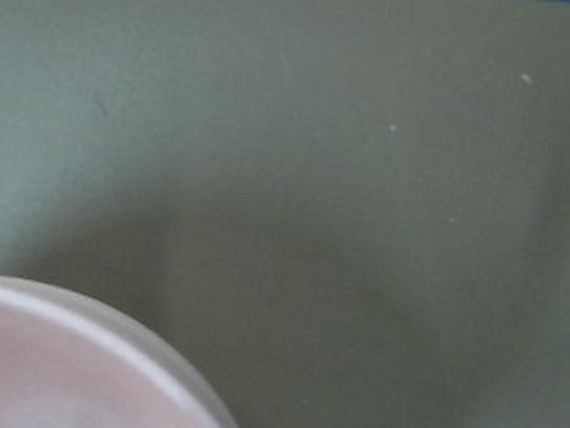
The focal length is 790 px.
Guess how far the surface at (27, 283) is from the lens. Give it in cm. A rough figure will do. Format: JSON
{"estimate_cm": 17}
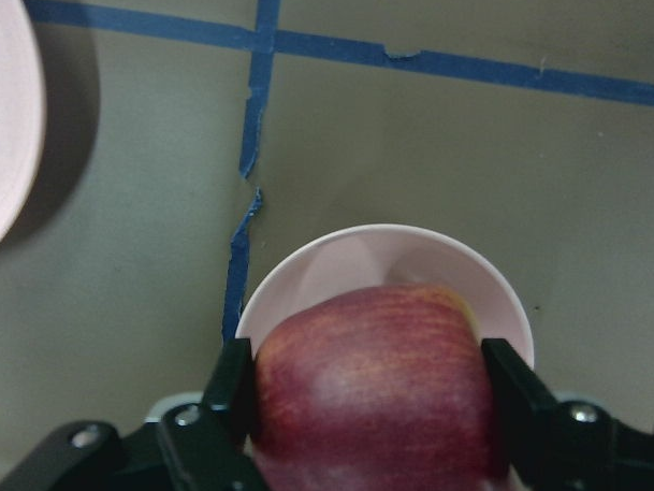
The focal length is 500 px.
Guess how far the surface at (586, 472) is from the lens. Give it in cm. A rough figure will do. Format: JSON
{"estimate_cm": 8}
